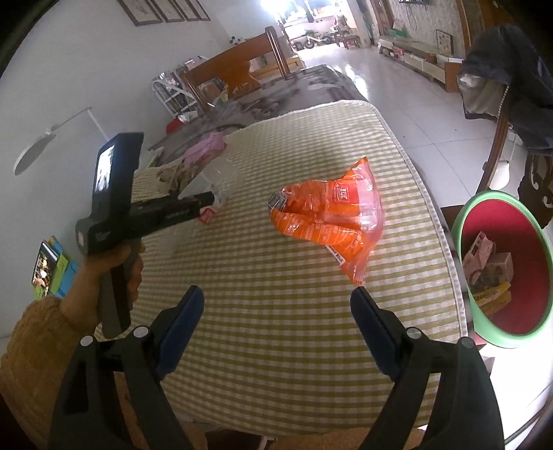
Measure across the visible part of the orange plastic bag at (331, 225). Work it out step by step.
Actual span ≈ 9.8 cm
Edges: (315, 180), (352, 281)
Span in pixels = √((352 - 315)² + (281 - 180)²) = 108 px
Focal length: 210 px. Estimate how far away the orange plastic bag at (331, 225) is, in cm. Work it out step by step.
Depth = focal length × actual span / span in pixels = 210 × 9.8 / 108 = 19.1 cm
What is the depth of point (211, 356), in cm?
19.4
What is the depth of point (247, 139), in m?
0.408
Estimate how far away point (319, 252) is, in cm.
21.3
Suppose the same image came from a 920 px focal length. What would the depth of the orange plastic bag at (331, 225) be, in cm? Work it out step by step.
Depth = focal length × actual span / span in pixels = 920 × 9.8 / 108 = 83.5 cm
